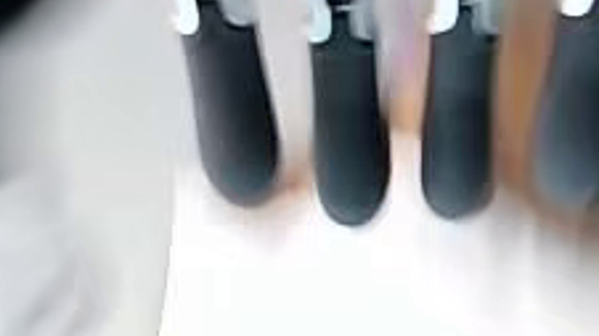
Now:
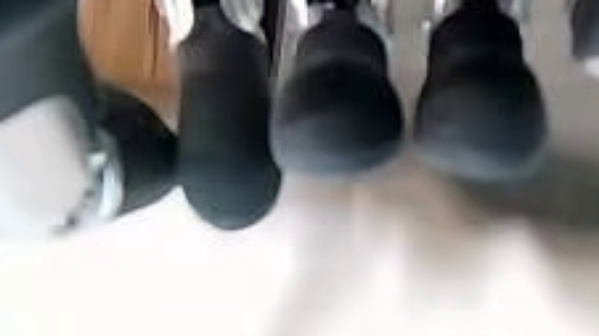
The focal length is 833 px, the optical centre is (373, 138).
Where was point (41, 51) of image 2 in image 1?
on the gripper
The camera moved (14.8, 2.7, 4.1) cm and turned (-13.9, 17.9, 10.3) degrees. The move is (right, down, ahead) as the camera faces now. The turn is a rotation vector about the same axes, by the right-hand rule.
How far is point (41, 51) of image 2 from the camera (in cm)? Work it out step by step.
Same point in image 1: it moves with the camera, so can't triangulate
Estimated depth ≈ 7.9 cm
